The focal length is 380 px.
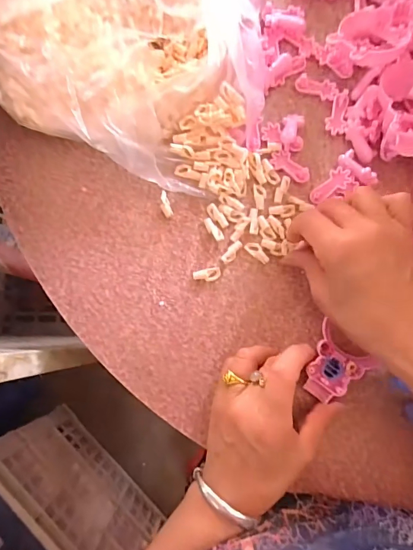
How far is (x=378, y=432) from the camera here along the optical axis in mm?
332

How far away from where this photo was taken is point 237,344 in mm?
343

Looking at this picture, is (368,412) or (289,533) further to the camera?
(368,412)

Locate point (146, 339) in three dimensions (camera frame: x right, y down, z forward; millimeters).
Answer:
(-53, 58, 343)

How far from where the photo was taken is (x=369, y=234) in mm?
256

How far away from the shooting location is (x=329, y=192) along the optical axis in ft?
1.150

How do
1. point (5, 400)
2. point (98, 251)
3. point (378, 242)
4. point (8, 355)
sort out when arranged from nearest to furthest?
point (378, 242) < point (8, 355) < point (98, 251) < point (5, 400)

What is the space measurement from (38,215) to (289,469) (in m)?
0.305

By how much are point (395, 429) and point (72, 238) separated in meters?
0.334

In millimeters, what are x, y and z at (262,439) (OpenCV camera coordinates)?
(39, 115, 267)

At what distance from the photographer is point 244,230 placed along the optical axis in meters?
0.349

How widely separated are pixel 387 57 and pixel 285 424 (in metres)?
0.321

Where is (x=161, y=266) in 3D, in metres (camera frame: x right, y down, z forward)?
(-0.041, -0.007, 0.352)

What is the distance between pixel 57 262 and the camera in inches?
13.86

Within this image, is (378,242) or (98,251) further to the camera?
(98,251)

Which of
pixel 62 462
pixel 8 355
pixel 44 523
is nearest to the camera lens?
pixel 8 355

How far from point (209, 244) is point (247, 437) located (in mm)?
167

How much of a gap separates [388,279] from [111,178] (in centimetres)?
25.6

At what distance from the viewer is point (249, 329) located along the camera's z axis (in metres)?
0.345

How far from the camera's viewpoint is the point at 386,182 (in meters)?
0.363

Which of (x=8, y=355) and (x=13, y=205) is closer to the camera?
(x=8, y=355)

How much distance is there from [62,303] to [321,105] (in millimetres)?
307

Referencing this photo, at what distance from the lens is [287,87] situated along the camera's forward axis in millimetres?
372
